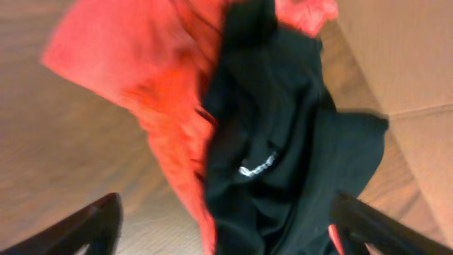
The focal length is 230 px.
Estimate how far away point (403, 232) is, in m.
0.061
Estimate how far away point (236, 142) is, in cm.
21.7
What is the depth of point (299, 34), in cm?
23.8
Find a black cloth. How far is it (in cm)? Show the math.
Position in the image: (294, 151)
Edges: (218, 127), (386, 127)
Apparent span = 386 − 218 = 168 px
True span ≈ 15.4 cm
Distance from the camera = focal length × true span ÷ apparent span = 230 × 15.4 ÷ 168 = 21.1 cm
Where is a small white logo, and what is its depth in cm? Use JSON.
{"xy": [244, 171], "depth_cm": 19.9}
